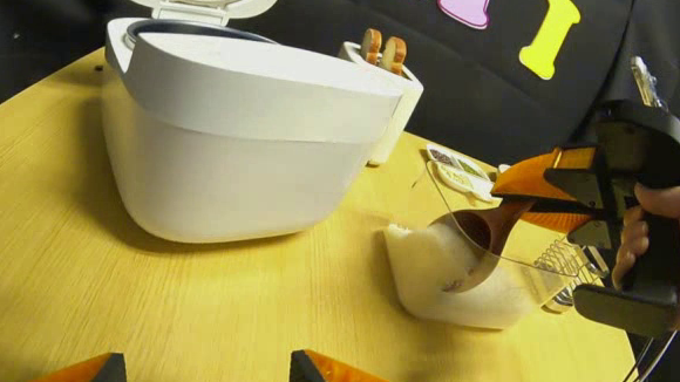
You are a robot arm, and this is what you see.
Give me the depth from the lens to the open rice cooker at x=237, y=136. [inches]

9.2 in.

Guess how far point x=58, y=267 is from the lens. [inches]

Estimated at 8.9 in.

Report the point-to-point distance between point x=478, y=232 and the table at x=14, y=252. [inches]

They're about 16.0 in apart.

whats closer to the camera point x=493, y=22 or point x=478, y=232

The nearer one is point x=478, y=232.

